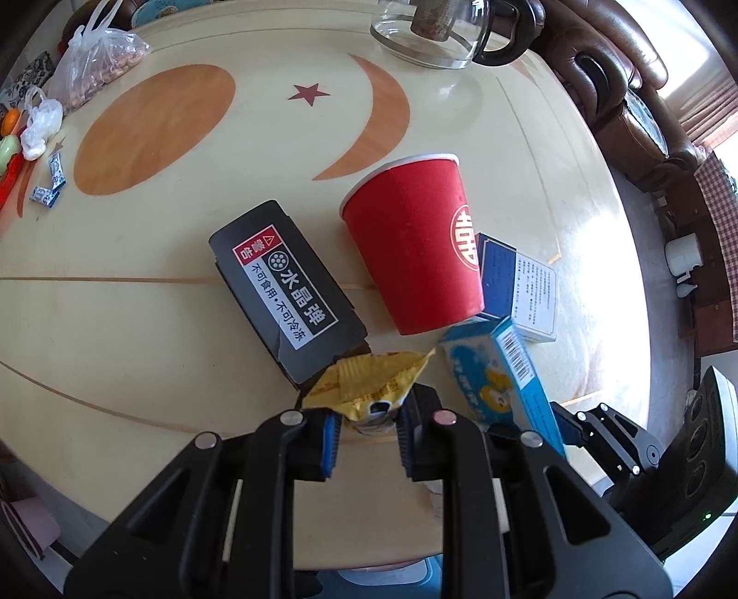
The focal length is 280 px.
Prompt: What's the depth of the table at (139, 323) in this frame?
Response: Looks like 6 in.

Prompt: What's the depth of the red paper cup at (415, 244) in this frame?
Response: Looks like 5 in.

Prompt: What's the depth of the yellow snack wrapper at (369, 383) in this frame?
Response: Looks like 3 in.

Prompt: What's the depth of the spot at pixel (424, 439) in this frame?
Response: Looks like 3 in.

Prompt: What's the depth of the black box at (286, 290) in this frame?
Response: Looks like 6 in.

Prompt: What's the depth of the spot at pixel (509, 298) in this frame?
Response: Looks like 7 in.

